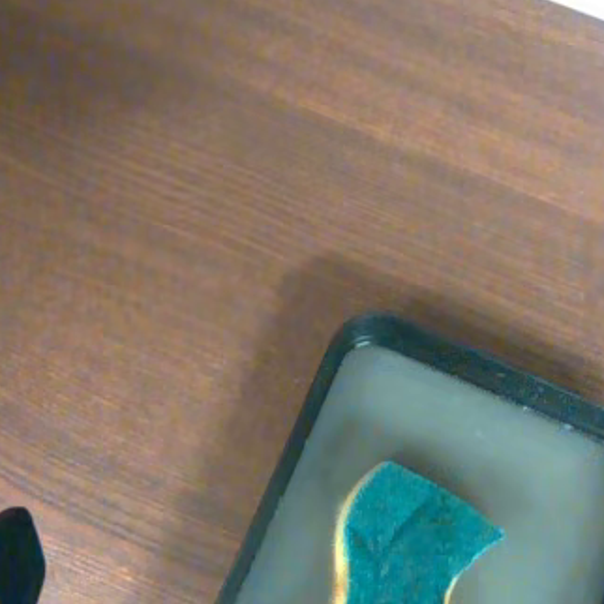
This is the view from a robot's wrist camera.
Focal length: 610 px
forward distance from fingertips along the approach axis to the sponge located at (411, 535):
0.142 meters
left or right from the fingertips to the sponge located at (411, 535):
right
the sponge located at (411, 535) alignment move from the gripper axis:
right: 0.032 meters, then down: 0.142 meters
